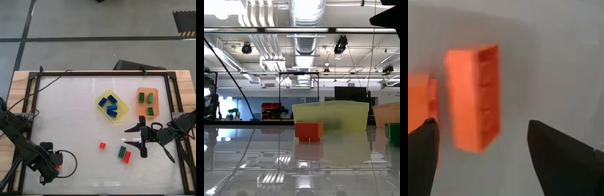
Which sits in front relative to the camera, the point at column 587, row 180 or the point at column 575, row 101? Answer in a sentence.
It's the point at column 587, row 180.
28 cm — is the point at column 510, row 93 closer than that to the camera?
yes
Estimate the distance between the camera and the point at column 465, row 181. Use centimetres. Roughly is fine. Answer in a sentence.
The point at column 465, row 181 sits about 19 cm away.
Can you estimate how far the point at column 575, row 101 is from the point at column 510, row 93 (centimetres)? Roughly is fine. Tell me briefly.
Close to 5 cm.
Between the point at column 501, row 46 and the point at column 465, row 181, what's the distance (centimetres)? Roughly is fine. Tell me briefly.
Around 11 cm, point to point.
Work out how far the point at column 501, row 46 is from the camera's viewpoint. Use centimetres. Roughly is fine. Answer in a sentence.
That's 16 cm.
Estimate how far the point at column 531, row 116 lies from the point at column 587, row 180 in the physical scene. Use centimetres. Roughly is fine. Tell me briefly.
roughly 11 cm
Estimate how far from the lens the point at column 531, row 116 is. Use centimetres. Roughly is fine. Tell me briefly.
Approximately 18 cm.
